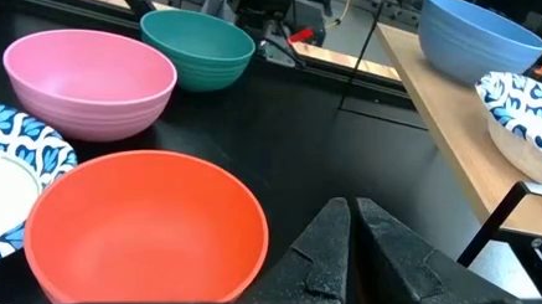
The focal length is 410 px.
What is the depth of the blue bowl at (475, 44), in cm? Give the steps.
True span ≈ 12.8 cm
Edge pixels: (420, 22), (525, 69)
Span in pixels = √((525 − 420)² + (69 − 22)²) = 115 px
Depth = focal length × true span / span in pixels = 410 × 12.8 / 115 = 45.6 cm
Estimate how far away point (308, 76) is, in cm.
69.5
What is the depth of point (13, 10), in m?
0.576
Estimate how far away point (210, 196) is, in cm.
33.2
